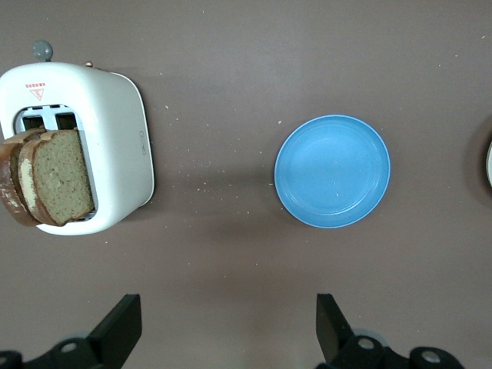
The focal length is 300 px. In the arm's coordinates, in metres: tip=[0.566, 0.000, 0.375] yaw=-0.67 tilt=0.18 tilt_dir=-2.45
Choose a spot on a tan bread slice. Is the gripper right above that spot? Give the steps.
Tan bread slice: at (55, 186)
Spot straight below the gripper: (250, 165)
Offset right in the picture: about -0.216 m
Offset up in the picture: about 0.021 m, ignoring height (the point only appears below the landing spot because of the viewpoint)
Picture right, in the arm's axes = (cos(yaw), sin(yaw)) = (cos(-0.67), sin(-0.67)) = (0.784, -0.621)
Picture up, in the arm's axes = (-sin(yaw), cos(yaw)) = (0.621, 0.784)
Move = offset right * picture right + offset up * picture up = -0.216 * (0.784, -0.621) + 0.021 * (0.621, 0.784) = (-0.156, 0.151) m
New position = tip + move = (0.566, 0.000) + (-0.156, 0.151) = (0.410, 0.151) m
Length of the move = sqrt((-0.156)^2 + 0.151^2) = 0.217 m
Lined up (within 0.02 m)? 0.217 >= 0.02, so no
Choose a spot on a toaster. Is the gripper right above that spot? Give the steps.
Toaster: at (51, 95)
Spot straight below the gripper: (250, 165)
Offset right in the picture: about -0.232 m
Offset up in the picture: about 0.122 m
Picture right, in the arm's axes = (cos(yaw), sin(yaw)) = (cos(-0.67), sin(-0.67)) = (0.784, -0.621)
Picture up, in the arm's axes = (-sin(yaw), cos(yaw)) = (0.621, 0.784)
Move = offset right * picture right + offset up * picture up = -0.232 * (0.784, -0.621) + 0.122 * (0.621, 0.784) = (-0.106, 0.240) m
New position = tip + move = (0.566, 0.000) + (-0.106, 0.240) = (0.460, 0.240) m
Length of the move = sqrt((-0.106)^2 + 0.240^2) = 0.262 m
Lined up (within 0.02 m)? 0.262 >= 0.02, so no
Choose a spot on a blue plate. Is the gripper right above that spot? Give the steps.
Blue plate: at (332, 165)
Spot straight below the gripper: (250, 165)
Offset right in the picture: about 0.144 m
Offset up in the picture: about -0.002 m
Picture right, in the arm's axes = (cos(yaw), sin(yaw)) = (cos(-0.67), sin(-0.67)) = (0.784, -0.621)
Picture up, in the arm's axes = (-sin(yaw), cos(yaw)) = (0.621, 0.784)
Move = offset right * picture right + offset up * picture up = 0.144 * (0.784, -0.621) + (-0.002) * (0.621, 0.784) = (0.112, -0.091) m
New position = tip + move = (0.566, 0.000) + (0.112, -0.091) = (0.678, -0.091) m
Length of the move = sqrt(0.112^2 + (-0.091)^2) = 0.144 m
Lined up (within 0.02 m)? 0.144 >= 0.02, so no
